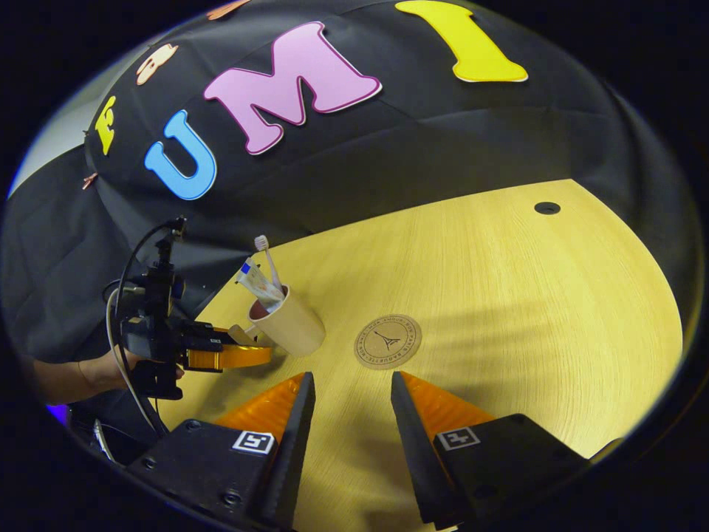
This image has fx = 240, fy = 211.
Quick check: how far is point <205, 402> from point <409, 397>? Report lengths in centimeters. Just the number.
39.6

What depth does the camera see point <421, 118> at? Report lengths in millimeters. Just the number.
372

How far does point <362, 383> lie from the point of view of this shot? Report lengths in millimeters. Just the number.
231

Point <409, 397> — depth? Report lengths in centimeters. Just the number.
10.6

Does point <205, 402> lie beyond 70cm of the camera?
No.

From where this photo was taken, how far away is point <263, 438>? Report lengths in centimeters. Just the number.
6.3

